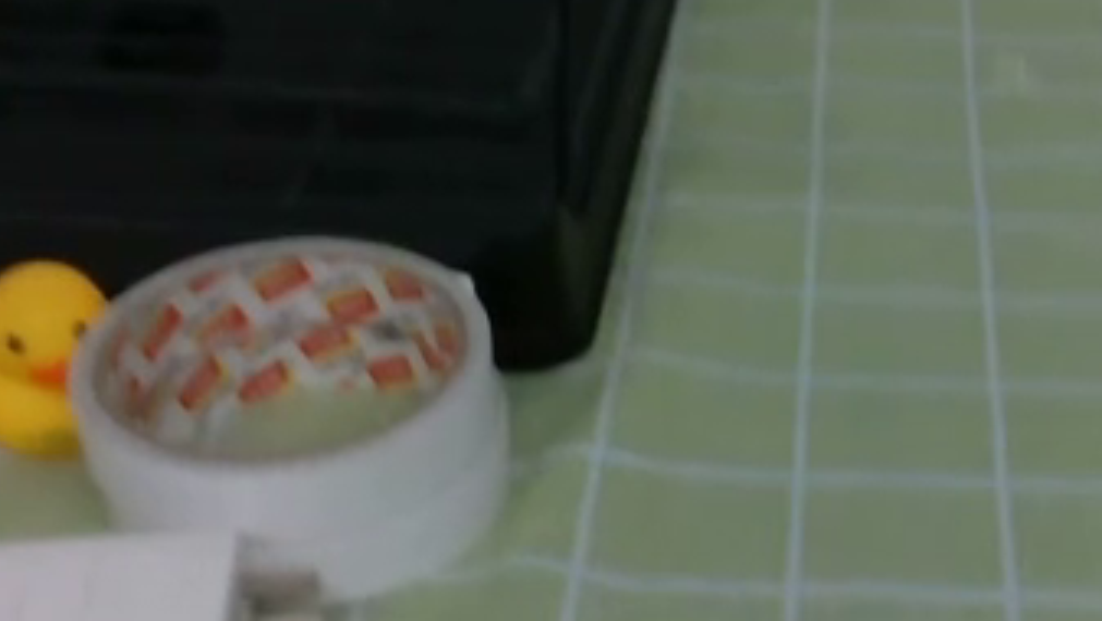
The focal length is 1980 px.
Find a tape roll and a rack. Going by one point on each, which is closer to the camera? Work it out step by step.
Tape roll: pixel (292, 393), depth ≈ 48.2 cm
Rack: pixel (246, 21), depth ≈ 59.5 cm
Compare the depths: 48.2 < 59.5
Closer to the camera: tape roll
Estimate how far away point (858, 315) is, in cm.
50.0
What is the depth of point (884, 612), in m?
0.419
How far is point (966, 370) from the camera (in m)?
0.484
